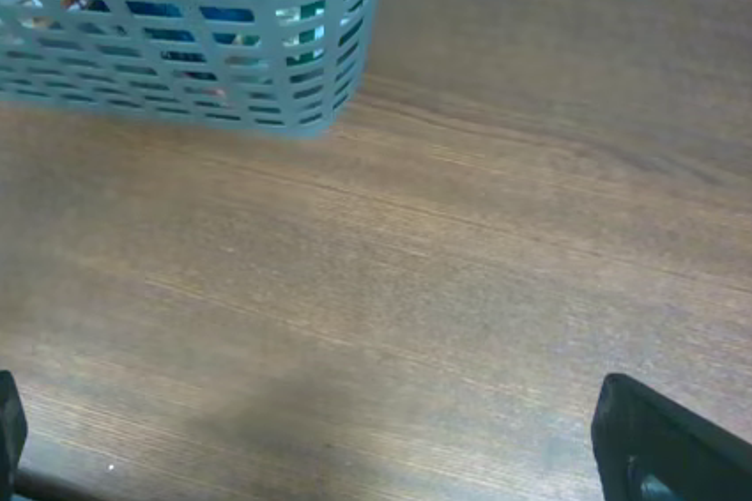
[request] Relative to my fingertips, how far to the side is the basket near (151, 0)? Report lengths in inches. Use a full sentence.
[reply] To be in line with the basket, the fingertips should slide 2.9 inches to the left.
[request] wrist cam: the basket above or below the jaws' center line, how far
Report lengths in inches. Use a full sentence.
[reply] On the wrist cam picture, the basket is away from where the fingers aim, vertically, by 1.6 inches up.
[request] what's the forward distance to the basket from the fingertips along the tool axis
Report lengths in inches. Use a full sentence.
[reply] Depth-wise, along the approach, the basket lies in front of the fingers by 8.1 inches.
